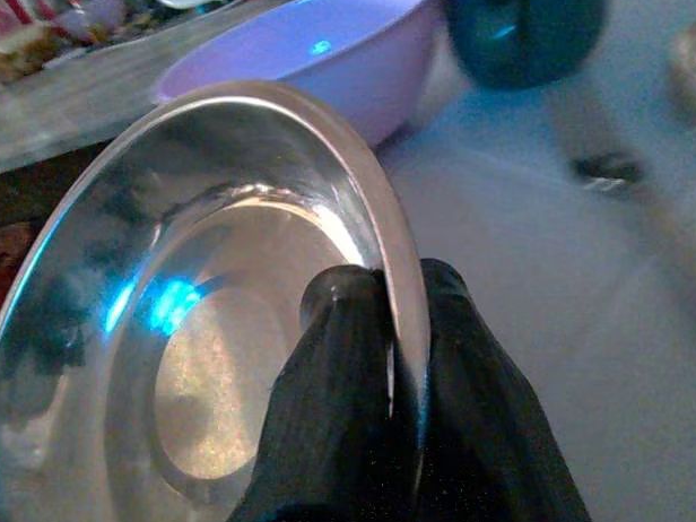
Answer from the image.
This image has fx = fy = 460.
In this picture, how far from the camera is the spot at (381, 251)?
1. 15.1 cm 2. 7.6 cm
2.

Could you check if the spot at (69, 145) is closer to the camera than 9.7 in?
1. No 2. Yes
1.

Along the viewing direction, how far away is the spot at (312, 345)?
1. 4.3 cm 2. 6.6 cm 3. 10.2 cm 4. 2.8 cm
2.

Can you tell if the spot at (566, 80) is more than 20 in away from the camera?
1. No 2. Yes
1.

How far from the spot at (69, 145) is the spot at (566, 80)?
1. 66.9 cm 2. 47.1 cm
2.

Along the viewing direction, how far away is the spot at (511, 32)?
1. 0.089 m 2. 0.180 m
2.

